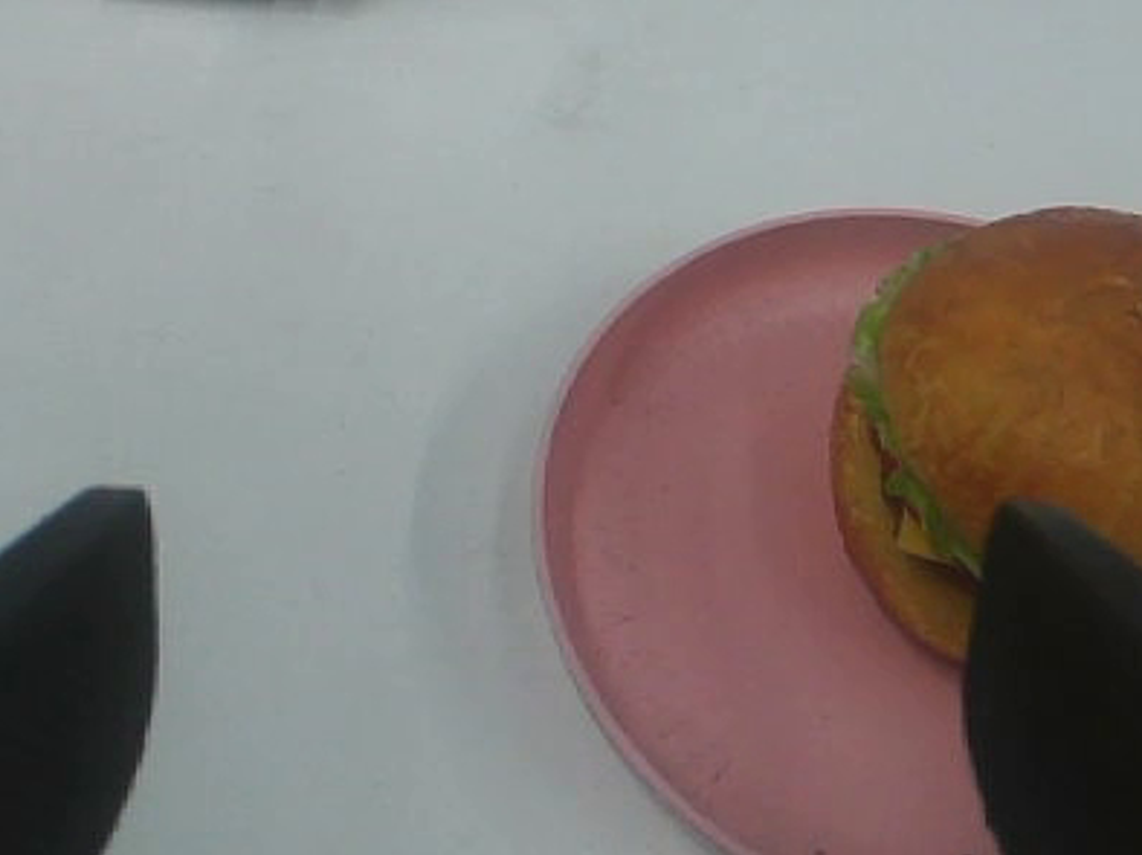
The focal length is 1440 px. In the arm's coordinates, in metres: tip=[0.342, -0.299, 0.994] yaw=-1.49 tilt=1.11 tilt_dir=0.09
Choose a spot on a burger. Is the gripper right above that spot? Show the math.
Burger: at (1085, 433)
Going straight down, the gripper lands: below the picture
Gap right in the picture: about 0.109 m
Gap up in the picture: about 0.115 m
Picture right, in the arm's axes = (cos(yaw), sin(yaw)) = (cos(-1.49), sin(-1.49)) = (0.081, -0.997)
Picture up, in the arm's axes = (-sin(yaw), cos(yaw)) = (0.997, 0.081)
Move = gap right * picture right + gap up * picture up = 0.109 * (0.081, -0.997) + 0.115 * (0.997, 0.081) = (0.123, -0.099) m
New position = tip + move = (0.342, -0.299) + (0.123, -0.099) = (0.465, -0.398) m
Distance to move = sqrt(0.123^2 + (-0.099)^2) = 0.158 m
Lined up (within 0.02 m)? 0.158 >= 0.02, so no
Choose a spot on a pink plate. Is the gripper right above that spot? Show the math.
Pink plate: at (691, 569)
Going straight down, the gripper lands: below the picture
Gap right in the picture: about 0.034 m
Gap up in the picture: about 0.136 m
Picture right, in the arm's axes = (cos(yaw), sin(yaw)) = (cos(-1.49), sin(-1.49)) = (0.081, -0.997)
Picture up, in the arm's axes = (-sin(yaw), cos(yaw)) = (0.997, 0.081)
Move = gap right * picture right + gap up * picture up = 0.034 * (0.081, -0.997) + 0.136 * (0.997, 0.081) = (0.138, -0.023) m
New position = tip + move = (0.342, -0.299) + (0.138, -0.023) = (0.480, -0.322) m
Distance to move = sqrt(0.138^2 + (-0.023)^2) = 0.140 m
Lined up (within 0.02 m)? 0.140 >= 0.02, so no
